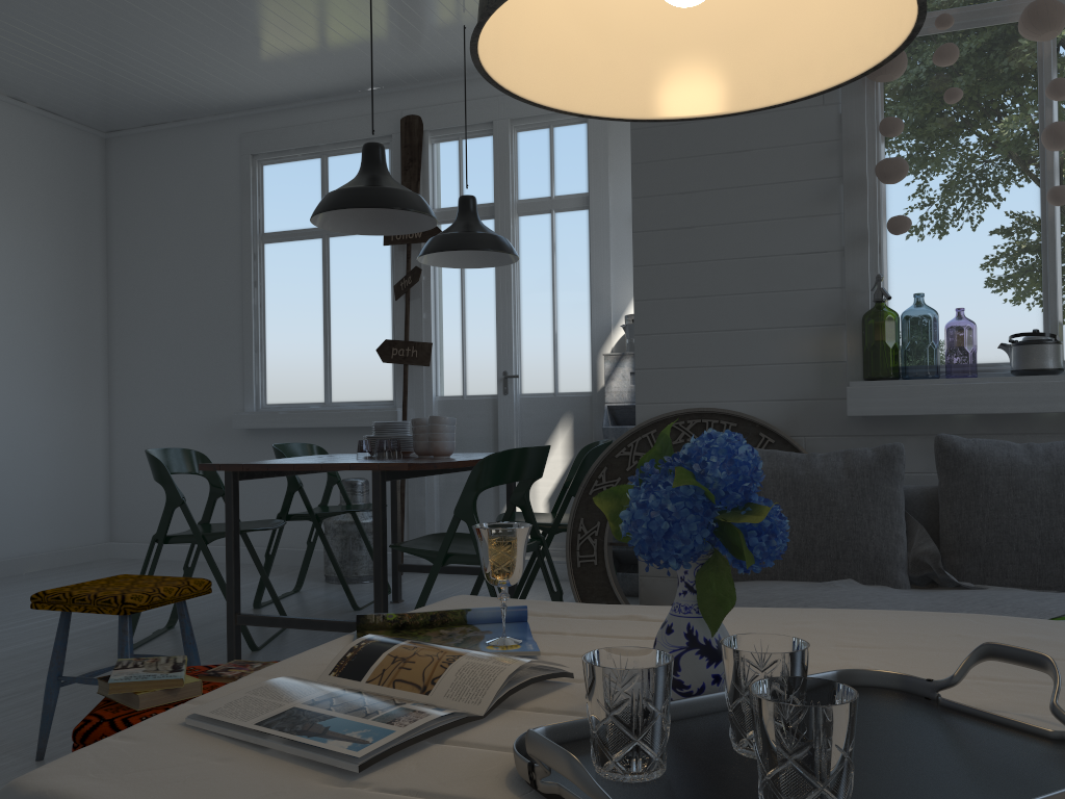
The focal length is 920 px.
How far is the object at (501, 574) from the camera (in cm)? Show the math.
Edge pixels: (502, 522), (502, 650)
Physical size ≈ 20.7 cm
Size in pixels = 650 - 522 = 128 px
Distance from the camera = focal length · physical size / size in pixels = 920 · 20.7 / 128 = 148.8 cm
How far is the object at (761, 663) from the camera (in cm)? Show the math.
Edge pixels: (754, 633), (754, 758)
Physical size ≈ 13.6 cm
Size in pixels = 758 - 633 = 125 px
Distance from the camera = focal length · physical size / size in pixels = 920 · 13.6 / 125 = 100.1 cm
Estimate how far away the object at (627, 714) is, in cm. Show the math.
Edge pixels: (627, 646), (627, 782)
Physical size ≈ 13.9 cm
Size in pixels = 782 - 646 = 136 px
Distance from the camera = focal length · physical size / size in pixels = 920 · 13.9 / 136 = 94.0 cm
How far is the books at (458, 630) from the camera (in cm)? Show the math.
Edge pixels: (357, 630), (531, 630)
Physical size ≈ 28.9 cm
Size in pixels = 531 - 357 = 174 px
Distance from the camera = focal length · physical size / size in pixels = 920 · 28.9 / 174 = 152.8 cm
